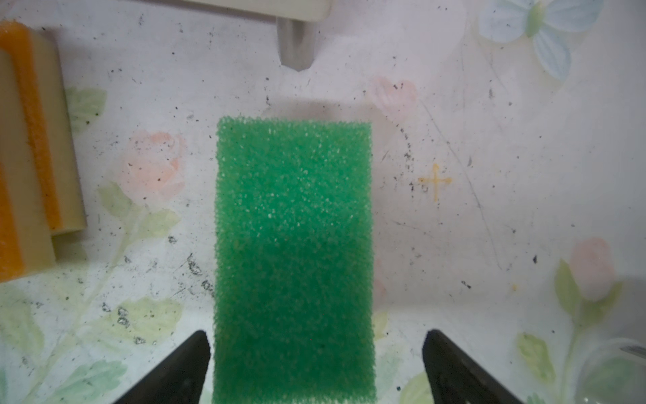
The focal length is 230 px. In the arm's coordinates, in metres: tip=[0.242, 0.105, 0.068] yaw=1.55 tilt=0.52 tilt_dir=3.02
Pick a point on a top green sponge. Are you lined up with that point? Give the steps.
Top green sponge: at (293, 245)
Where the gripper would land: (314, 343)
Offset right in the picture ≈ -0.009 m
Offset up in the picture ≈ 0.038 m
Picture right, in the arm's axes = (cos(yaw), sin(yaw)) = (cos(1.55), sin(1.55)) = (0.021, 1.000)
Picture up, in the arm's axes = (-sin(yaw), cos(yaw)) = (-1.000, 0.021)
Move = offset right * picture right + offset up * picture up = -0.009 * (0.021, 1.000) + 0.038 * (-1.000, 0.021) = (-0.038, -0.008) m
Goal = tip + move = (0.242, 0.105) + (-0.038, -0.008) = (0.204, 0.097) m
Distance to move = sqrt((-0.038)^2 + (-0.008)^2) = 0.039 m
Lined up (within 0.02 m)? 0.039 >= 0.02, so no
